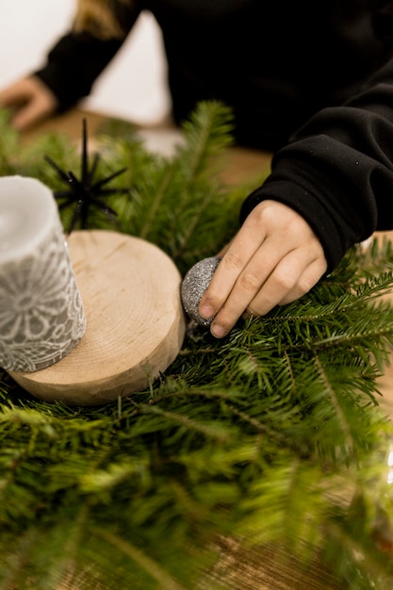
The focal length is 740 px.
How far does the camera sit from the spot at (191, 238) in meters? Answer in a sentence.
Answer: From the look of it, the spot at (191, 238) is 0.67m from the camera.
If you measured straight from the spot at (354, 224) to the wooden log slice near (116, 320) with a ruler, what would you get in meters? Answer in a sentence.
Answer: The actual distance between the spot at (354, 224) and the wooden log slice near (116, 320) is close to 0.20m.
From the camera's point of view, is the silver glitter ornament ball near (198, 287) or the spot at (34, 254) farther away? Answer in a sentence.
Answer: Comparing the silver glitter ornament ball near (198, 287) and the spot at (34, 254), the more distant object is the silver glitter ornament ball near (198, 287).
Determine whether the black star ornament near (86, 188) is positioned at a distance of less than 0.32m from the camera.
Answer: No
What's the depth to the wooden log slice near (116, 320) in meters? Answer in a sentence.
Answer: From the look of it, the wooden log slice near (116, 320) is 0.57m from the camera.
How much distance lies between the black star ornament near (86, 188) and the silver glitter ornament ball near (198, 287), point to point in meters? Answer in a sentence.
Answer: The actual distance between the black star ornament near (86, 188) and the silver glitter ornament ball near (198, 287) is close to 0.15m.
